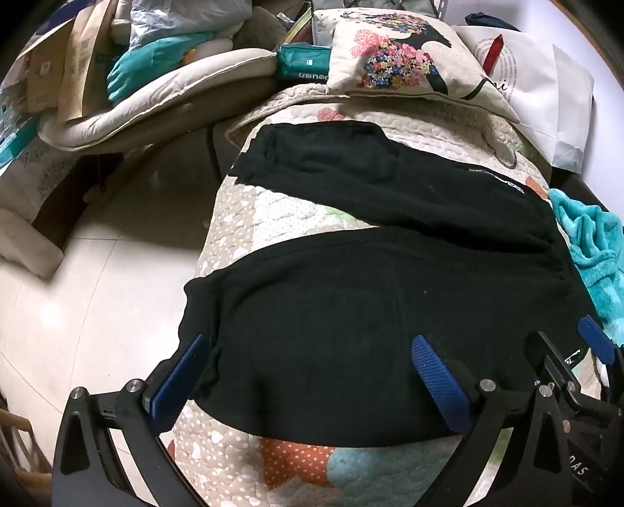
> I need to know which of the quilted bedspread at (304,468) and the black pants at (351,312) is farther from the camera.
Probably the black pants.
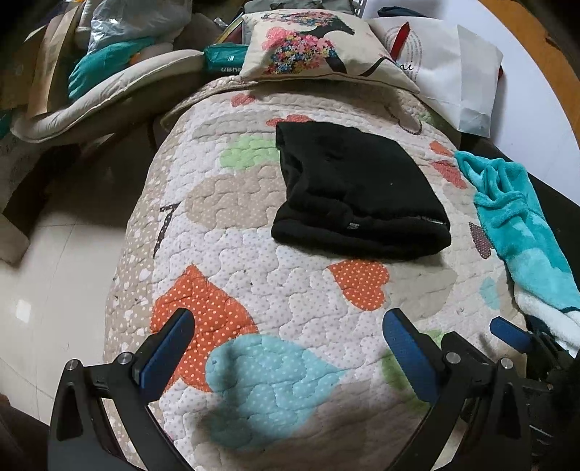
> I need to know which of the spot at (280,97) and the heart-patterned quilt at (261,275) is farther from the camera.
Probably the spot at (280,97).
